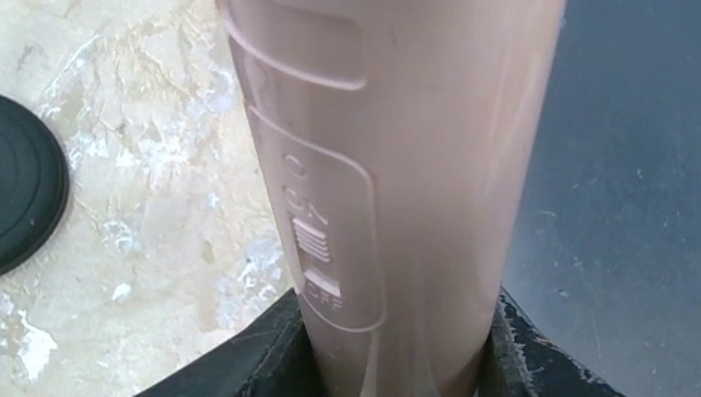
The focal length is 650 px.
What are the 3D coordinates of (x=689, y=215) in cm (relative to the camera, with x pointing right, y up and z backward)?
(25.9, -1.4, -46.4)

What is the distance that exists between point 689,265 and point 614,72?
0.162 m

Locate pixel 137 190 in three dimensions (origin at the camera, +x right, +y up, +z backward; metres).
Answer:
(-0.120, 0.005, -0.390)

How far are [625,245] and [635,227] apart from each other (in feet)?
0.060

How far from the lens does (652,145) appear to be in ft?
1.568

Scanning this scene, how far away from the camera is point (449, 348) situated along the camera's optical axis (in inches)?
4.04

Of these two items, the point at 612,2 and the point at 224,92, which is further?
the point at 612,2

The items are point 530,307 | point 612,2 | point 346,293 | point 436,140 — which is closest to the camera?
point 436,140

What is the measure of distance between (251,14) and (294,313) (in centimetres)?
6.8

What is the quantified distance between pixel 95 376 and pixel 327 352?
28.0cm

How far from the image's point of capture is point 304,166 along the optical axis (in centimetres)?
7.5

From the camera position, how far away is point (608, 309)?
42.2 centimetres

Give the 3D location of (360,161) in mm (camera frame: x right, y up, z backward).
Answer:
(1, 4, -70)

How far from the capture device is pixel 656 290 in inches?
17.16

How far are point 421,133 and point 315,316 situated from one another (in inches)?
1.86

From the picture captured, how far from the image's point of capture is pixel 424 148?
0.068 meters

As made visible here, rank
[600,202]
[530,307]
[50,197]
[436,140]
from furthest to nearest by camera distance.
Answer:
[600,202] → [530,307] → [50,197] → [436,140]

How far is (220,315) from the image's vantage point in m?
0.376

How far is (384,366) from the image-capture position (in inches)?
4.09

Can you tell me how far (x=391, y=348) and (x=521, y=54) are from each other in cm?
5.3

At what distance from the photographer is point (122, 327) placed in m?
0.364

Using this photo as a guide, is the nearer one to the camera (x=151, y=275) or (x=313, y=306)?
(x=313, y=306)

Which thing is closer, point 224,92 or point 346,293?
point 346,293
